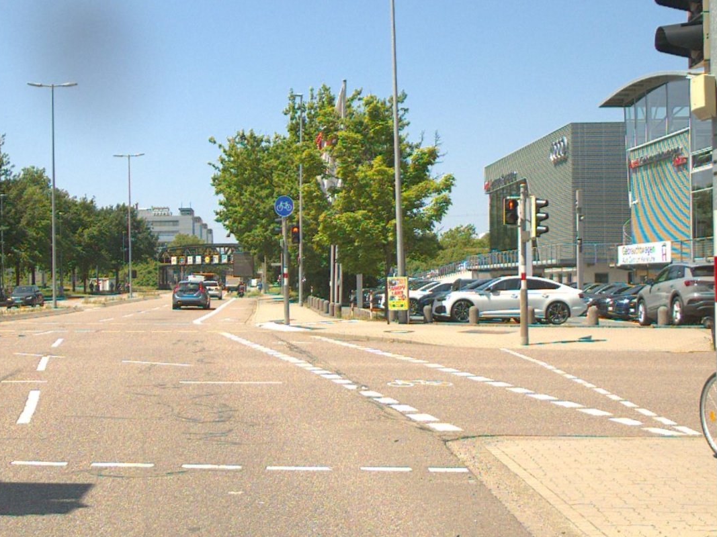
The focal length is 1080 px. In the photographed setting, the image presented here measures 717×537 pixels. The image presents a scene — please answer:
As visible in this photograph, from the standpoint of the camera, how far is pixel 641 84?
6245 cm

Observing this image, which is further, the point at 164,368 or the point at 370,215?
the point at 370,215

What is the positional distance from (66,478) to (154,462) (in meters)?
0.89

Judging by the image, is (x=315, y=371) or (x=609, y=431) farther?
(x=315, y=371)

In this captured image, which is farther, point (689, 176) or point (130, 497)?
point (689, 176)

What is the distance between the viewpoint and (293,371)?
16.3 m

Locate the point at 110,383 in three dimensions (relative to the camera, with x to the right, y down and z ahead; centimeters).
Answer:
(-334, 148, 1445)

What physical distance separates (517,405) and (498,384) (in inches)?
80.5

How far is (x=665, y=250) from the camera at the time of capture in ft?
185

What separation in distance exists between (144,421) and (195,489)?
349 cm

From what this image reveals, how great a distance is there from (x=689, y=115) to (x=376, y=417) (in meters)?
48.3

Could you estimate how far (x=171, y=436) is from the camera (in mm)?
9823

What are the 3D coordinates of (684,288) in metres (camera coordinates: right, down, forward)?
(8.27, 0.48, 28.23)

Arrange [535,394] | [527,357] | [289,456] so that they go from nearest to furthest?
1. [289,456]
2. [535,394]
3. [527,357]

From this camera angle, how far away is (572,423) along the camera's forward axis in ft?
35.8

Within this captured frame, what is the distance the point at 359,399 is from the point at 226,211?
6621cm

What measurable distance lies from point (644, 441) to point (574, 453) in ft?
3.45

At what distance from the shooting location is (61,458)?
856 cm

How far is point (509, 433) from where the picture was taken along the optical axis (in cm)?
1033

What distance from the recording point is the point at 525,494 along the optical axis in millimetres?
7692

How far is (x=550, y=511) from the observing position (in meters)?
7.06

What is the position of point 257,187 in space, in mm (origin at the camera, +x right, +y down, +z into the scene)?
(-5906, -4524, 63208)

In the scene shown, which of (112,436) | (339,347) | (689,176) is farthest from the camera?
(689,176)
